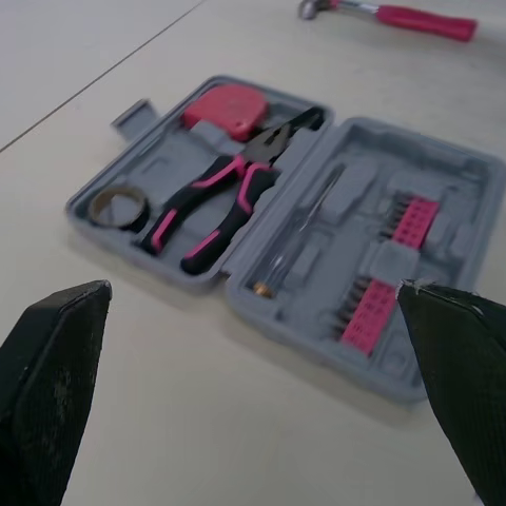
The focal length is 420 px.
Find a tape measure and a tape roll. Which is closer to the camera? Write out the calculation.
Tape measure: pixel (229, 109), depth ≈ 33.3 cm
Tape roll: pixel (121, 208), depth ≈ 28.4 cm
Depths: 28.4 < 33.3
Answer: tape roll
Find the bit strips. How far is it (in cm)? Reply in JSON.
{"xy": [367, 311], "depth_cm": 22.2}
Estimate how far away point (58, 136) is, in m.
0.35
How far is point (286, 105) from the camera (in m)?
0.34
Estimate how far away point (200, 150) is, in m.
0.32
